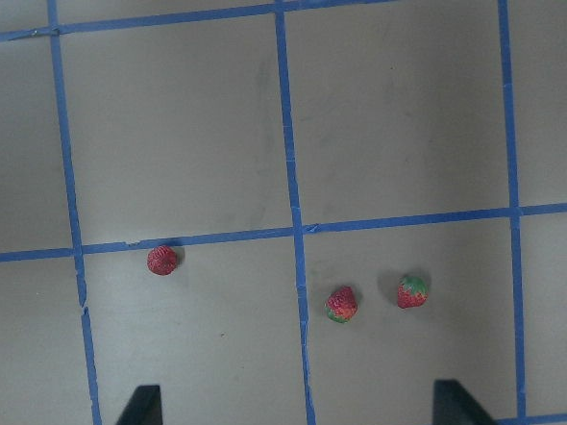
Q: Estimate how far the strawberry at pixel [411, 288] sits to the left or right of the gripper tips. (in metres) Reply in plain English.
A: 0.143 metres to the right.
Q: How far in front of the tool tip does the strawberry at pixel [411, 288] sit along the gripper's axis, ignoring sideways offset? (in metres) Reply in plain English.
A: 0.307 metres from the fingertips.
